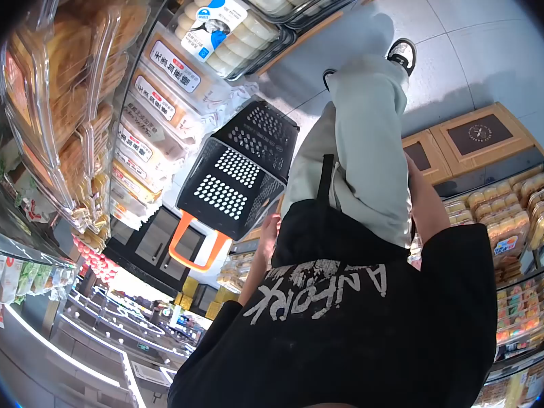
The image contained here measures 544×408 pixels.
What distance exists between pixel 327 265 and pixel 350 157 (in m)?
0.198

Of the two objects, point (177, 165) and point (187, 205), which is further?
point (187, 205)

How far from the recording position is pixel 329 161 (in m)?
0.452

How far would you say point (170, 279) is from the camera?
6.676 feet

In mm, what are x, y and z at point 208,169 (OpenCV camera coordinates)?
(-344, -191, 1090)

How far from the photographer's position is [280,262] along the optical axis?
0.431 m

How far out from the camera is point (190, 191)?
3.250 ft

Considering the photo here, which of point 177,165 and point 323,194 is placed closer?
point 323,194

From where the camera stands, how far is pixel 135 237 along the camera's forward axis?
1.865 m

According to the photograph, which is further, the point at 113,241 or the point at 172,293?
the point at 172,293

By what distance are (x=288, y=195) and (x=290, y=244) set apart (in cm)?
13.9

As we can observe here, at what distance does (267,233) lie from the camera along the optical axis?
22.11 inches

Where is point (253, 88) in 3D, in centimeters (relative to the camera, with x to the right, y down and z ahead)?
(-4.7, -28.5, 46.0)

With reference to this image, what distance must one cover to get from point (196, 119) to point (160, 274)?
210.7cm

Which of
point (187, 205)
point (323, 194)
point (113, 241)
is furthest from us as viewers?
point (113, 241)

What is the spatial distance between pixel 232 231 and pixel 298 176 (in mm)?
659

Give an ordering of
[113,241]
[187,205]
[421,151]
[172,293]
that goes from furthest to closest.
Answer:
[172,293], [113,241], [187,205], [421,151]

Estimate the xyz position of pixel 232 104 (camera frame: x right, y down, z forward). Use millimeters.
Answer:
(-86, -217, 414)

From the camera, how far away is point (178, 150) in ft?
1.695

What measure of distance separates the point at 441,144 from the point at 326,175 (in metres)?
0.688

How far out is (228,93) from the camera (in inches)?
15.25

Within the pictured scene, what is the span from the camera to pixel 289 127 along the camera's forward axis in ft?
3.495

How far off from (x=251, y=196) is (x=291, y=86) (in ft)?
2.130
